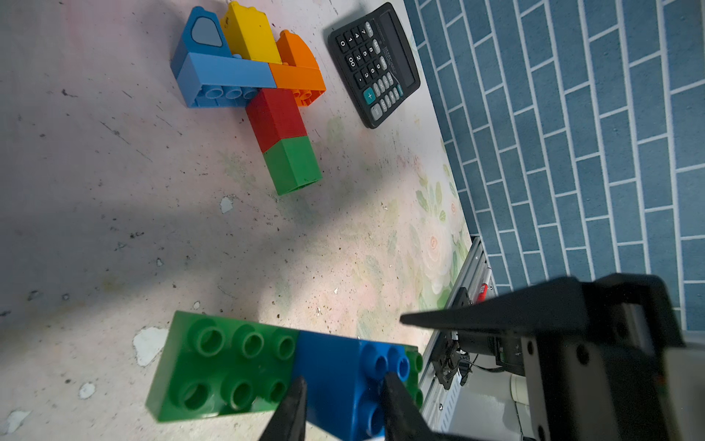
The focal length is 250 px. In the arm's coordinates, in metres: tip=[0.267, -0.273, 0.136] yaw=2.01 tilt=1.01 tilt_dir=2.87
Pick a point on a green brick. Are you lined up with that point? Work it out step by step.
Green brick: at (226, 362)
Spot straight below the gripper: (344, 376)
Gap right in the picture ≈ -0.035 m
Gap up in the picture ≈ 0.006 m
Picture right, in the arm's axes = (cos(yaw), sin(yaw)) = (cos(2.01), sin(2.01)) = (-0.425, 0.905)
Picture up, in the arm's axes = (-sin(yaw), cos(yaw)) = (-0.905, -0.425)
Move = gap right * picture right + gap up * picture up = -0.035 * (-0.425, 0.905) + 0.006 * (-0.905, -0.425) = (0.009, -0.034) m
Goal = tip + move = (0.267, -0.273) + (0.009, -0.034) = (0.276, -0.307) m
Length of the move = sqrt(0.009^2 + (-0.034)^2) = 0.035 m
Lined up (within 0.02 m)? 0.035 >= 0.02, so no
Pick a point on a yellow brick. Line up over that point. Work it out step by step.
Yellow brick: at (243, 23)
Spot straight below the gripper: (344, 376)
Gap right in the picture ≈ -0.021 m
Gap up in the picture ≈ 0.220 m
Picture right, in the arm's axes = (cos(yaw), sin(yaw)) = (cos(2.01), sin(2.01)) = (-0.425, 0.905)
Picture up, in the arm's axes = (-sin(yaw), cos(yaw)) = (-0.905, -0.425)
Move = gap right * picture right + gap up * picture up = -0.021 * (-0.425, 0.905) + 0.220 * (-0.905, -0.425) = (-0.190, -0.113) m
Goal = tip + move = (0.267, -0.273) + (-0.190, -0.113) = (0.077, -0.386) m
Length of the move = sqrt((-0.190)^2 + (-0.113)^2) = 0.221 m
Lined up already (within 0.02 m)? 0.221 >= 0.02, so no
